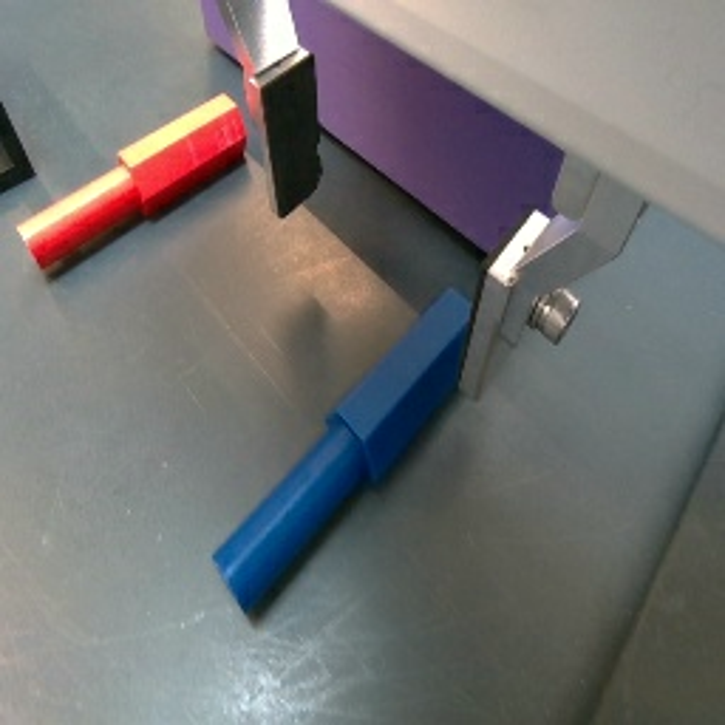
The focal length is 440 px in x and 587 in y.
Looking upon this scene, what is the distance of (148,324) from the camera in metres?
0.171

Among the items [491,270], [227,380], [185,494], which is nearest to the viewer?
[491,270]

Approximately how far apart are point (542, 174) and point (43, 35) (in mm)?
316

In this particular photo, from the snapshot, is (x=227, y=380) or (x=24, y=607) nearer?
(x=24, y=607)

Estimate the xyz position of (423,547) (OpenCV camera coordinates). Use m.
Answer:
(0.021, 0.042, 0.132)

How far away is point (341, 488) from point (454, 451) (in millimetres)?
43

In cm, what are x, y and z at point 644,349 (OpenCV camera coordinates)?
(11.1, -0.4, 16.8)

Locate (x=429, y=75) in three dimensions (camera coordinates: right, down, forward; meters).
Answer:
(0.028, -0.082, 0.167)

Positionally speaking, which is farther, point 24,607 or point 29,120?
point 29,120

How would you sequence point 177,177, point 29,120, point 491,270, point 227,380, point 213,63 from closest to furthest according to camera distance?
point 491,270
point 227,380
point 177,177
point 29,120
point 213,63

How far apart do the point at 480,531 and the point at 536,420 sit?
1.53 inches

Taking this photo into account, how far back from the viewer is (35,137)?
0.752 feet

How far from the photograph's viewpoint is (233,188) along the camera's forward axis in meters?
0.211

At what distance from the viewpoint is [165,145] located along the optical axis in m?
0.192

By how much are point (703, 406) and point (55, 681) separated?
213 millimetres

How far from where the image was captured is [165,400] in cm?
15.5

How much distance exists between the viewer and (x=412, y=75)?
173 millimetres

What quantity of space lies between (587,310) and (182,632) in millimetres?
168

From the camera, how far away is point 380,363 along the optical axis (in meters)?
0.138

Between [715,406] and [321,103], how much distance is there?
0.635 ft

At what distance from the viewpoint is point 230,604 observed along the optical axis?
123 mm

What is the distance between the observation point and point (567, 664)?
0.118 meters

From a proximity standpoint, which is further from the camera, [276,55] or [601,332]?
[601,332]
